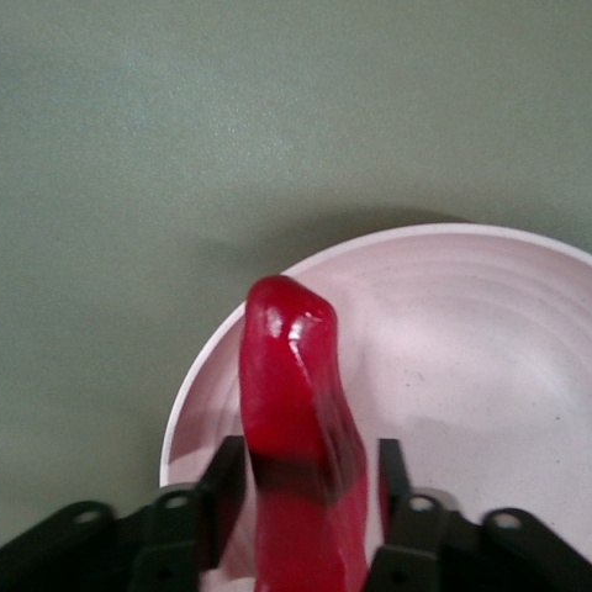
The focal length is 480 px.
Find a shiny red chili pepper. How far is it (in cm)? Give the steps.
Pixel: (305, 444)
Opposite edges: (245, 439), (356, 430)
Span in the image = √((356 − 245)² + (439 − 430)²) = 111 px
Physical span ≈ 3.3 cm
Distance = focal length × physical span ÷ span in the image = 480 × 3.3 ÷ 111 = 14.3 cm
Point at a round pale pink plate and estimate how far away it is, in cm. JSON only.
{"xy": [538, 385], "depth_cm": 18.0}
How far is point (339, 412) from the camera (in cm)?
14.2
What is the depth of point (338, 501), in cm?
14.0
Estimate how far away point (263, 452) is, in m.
0.14
